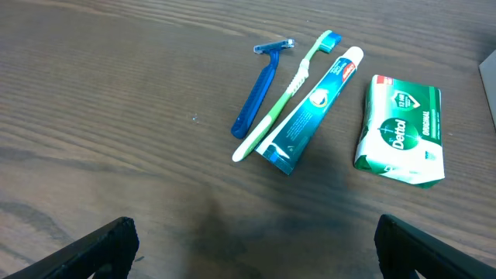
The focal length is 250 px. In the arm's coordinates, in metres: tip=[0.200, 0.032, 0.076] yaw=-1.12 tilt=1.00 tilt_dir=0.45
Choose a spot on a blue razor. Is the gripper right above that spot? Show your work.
Blue razor: at (271, 49)
Where the gripper would land: (248, 257)
Offset right in the image ≈ 0.022 m
Offset up in the image ≈ 0.202 m
Image right, in the arm's axes = (cos(yaw), sin(yaw)) = (cos(-1.12), sin(-1.12)) = (0.436, -0.900)
Image up, in the arm's axes = (-sin(yaw), cos(yaw)) = (0.900, 0.436)
Move = offset right · image right + offset up · image up = 0.022 · (0.436, -0.900) + 0.202 · (0.900, 0.436) = (0.191, 0.068) m
Target = tip + move = (0.200, 0.032) + (0.191, 0.068) = (0.391, 0.100) m
Length of the move = √(0.191² + 0.068²) = 0.203 m
Lined up (within 0.02 m)? 0.203 ≥ 0.02, so no
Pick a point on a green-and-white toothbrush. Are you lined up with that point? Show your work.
Green-and-white toothbrush: at (329, 39)
Where the gripper would land: (248, 257)
Offset right in the image ≈ 0.084 m
Offset up in the image ≈ 0.210 m
Image right, in the arm's axes = (cos(yaw), sin(yaw)) = (cos(-1.12), sin(-1.12)) = (0.436, -0.900)
Image up, in the arm's axes = (-sin(yaw), cos(yaw)) = (0.900, 0.436)
Move = offset right · image right + offset up · image up = 0.084 · (0.436, -0.900) + 0.210 · (0.900, 0.436) = (0.226, 0.016) m
Target = tip + move = (0.200, 0.032) + (0.226, 0.016) = (0.426, 0.048) m
Length of the move = √(0.226² + 0.016²) = 0.227 m
Lined up (within 0.02 m)? 0.227 ≥ 0.02, so no
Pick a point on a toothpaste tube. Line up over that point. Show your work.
Toothpaste tube: at (281, 147)
Where the gripper would land: (248, 257)
Offset right in the image ≈ 0.025 m
Offset up in the image ≈ 0.078 m
Image right, in the arm's axes = (cos(yaw), sin(yaw)) = (cos(-1.12), sin(-1.12)) = (0.436, -0.900)
Image up, in the arm's axes = (-sin(yaw), cos(yaw)) = (0.900, 0.436)
Move = offset right · image right + offset up · image up = 0.025 · (0.436, -0.900) + 0.078 · (0.900, 0.436) = (0.081, 0.012) m
Target = tip + move = (0.200, 0.032) + (0.081, 0.012) = (0.281, 0.044) m
Length of the move = √(0.081² + 0.012²) = 0.082 m
Lined up already (within 0.02 m)? 0.082 ≥ 0.02, so no
